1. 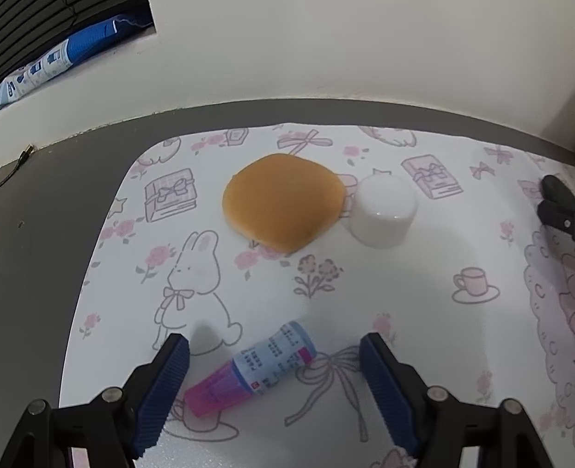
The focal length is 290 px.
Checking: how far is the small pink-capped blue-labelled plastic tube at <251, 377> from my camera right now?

10 cm

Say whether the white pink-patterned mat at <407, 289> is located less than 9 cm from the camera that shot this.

No

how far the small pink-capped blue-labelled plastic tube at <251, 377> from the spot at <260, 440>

3 cm

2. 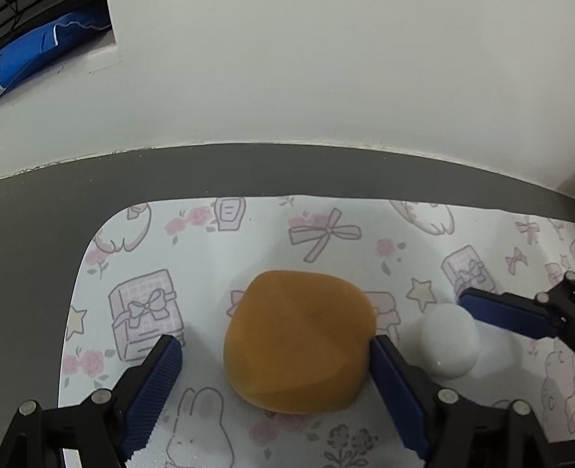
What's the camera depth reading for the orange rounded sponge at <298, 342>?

10 cm

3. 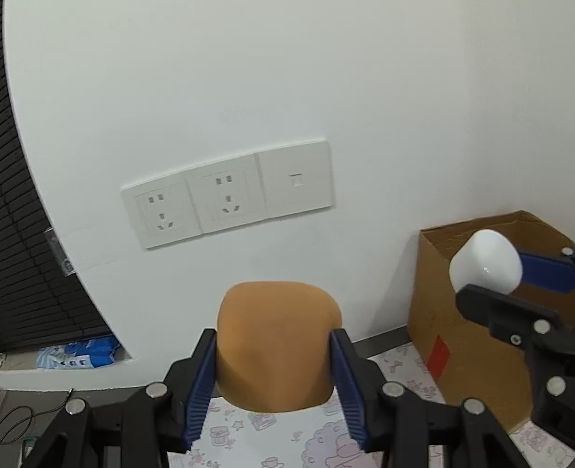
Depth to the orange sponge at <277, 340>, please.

10 cm

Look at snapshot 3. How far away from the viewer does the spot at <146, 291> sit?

37 cm

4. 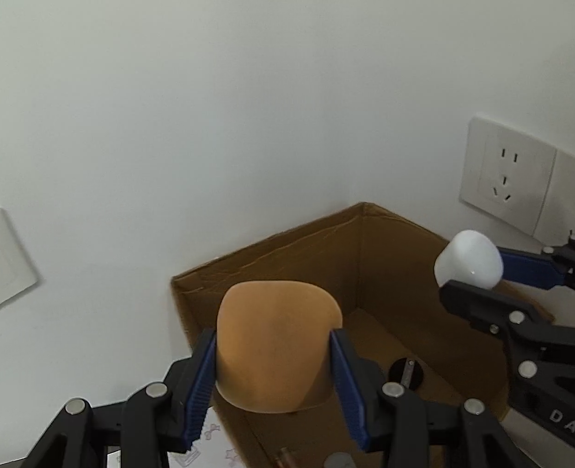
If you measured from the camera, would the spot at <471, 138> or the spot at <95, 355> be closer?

The spot at <471, 138>

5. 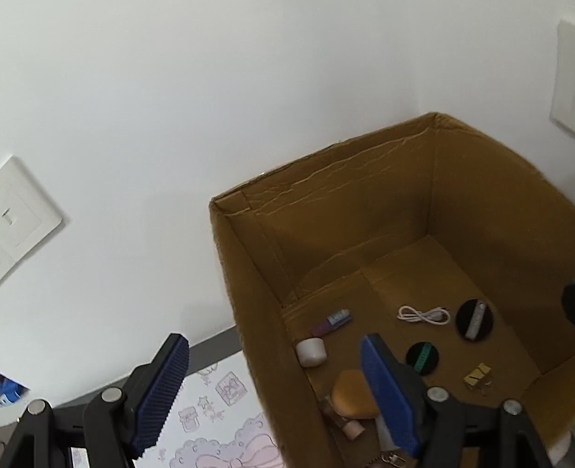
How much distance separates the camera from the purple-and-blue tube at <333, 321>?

35 cm

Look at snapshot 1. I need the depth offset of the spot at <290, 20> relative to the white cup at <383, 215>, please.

5 cm

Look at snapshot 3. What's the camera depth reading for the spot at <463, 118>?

34 cm

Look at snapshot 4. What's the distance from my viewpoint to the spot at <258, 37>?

24 cm

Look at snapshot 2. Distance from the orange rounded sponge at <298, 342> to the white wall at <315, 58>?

15 cm

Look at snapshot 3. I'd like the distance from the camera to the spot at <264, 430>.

37 cm

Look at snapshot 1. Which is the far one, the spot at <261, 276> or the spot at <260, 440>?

The spot at <261, 276>

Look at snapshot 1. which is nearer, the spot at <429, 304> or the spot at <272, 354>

The spot at <272, 354>

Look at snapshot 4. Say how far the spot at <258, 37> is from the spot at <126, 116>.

15 cm

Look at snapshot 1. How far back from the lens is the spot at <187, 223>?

16 cm

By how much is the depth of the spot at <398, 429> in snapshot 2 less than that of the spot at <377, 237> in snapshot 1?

7 cm

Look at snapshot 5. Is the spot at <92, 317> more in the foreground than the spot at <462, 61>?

No

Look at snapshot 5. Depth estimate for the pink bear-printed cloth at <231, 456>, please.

28 cm

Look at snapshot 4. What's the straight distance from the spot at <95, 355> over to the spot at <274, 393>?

31 cm

